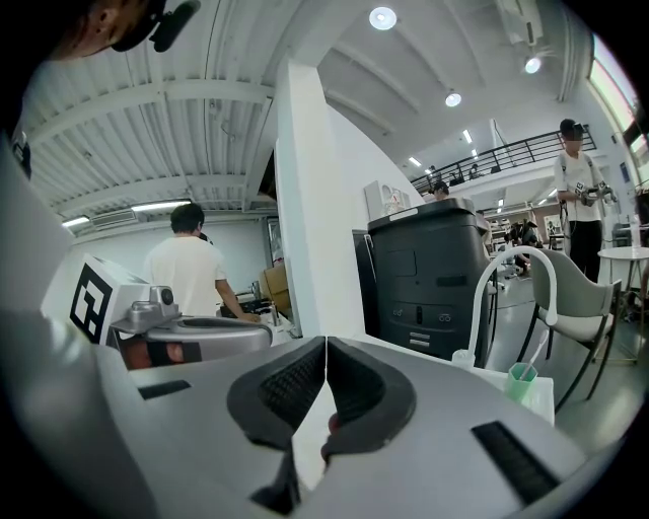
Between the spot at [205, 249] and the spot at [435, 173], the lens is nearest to the spot at [205, 249].
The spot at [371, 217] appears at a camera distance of 2.1m.
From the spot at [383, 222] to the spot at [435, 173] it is 5.9m.
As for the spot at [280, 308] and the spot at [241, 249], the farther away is the spot at [241, 249].
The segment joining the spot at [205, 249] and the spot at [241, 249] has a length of 2.7m.
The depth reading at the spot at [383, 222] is 0.7m.
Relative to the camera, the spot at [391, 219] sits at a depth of 0.6m.
